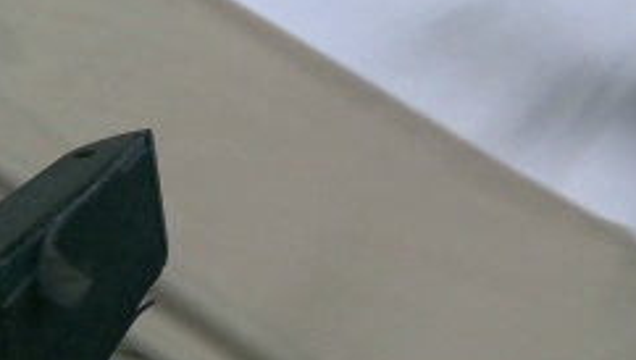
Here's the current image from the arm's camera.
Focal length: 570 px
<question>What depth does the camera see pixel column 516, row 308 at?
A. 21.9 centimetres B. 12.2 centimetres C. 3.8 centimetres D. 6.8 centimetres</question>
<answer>A</answer>
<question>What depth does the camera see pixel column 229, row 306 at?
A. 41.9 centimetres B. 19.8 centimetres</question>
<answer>B</answer>
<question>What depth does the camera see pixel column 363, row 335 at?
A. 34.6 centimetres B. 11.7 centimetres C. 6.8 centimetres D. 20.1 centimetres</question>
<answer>D</answer>
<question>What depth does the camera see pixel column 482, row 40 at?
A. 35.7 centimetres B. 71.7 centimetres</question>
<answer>A</answer>
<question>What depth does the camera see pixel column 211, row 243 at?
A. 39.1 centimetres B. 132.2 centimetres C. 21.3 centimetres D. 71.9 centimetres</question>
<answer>C</answer>
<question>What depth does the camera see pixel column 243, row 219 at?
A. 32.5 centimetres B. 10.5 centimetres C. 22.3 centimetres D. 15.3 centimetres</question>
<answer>C</answer>
